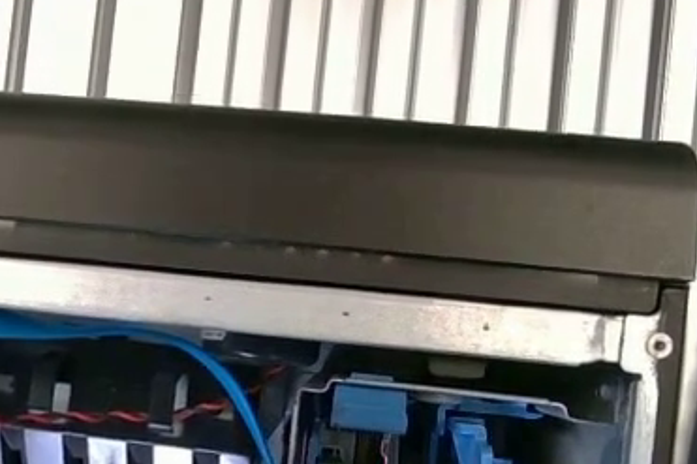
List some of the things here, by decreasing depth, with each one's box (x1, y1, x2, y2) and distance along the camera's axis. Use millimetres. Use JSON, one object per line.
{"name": "blue drive bracket", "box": [457, 398, 549, 421], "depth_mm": 185}
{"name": "blue drive bracket", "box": [331, 379, 408, 436], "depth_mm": 161}

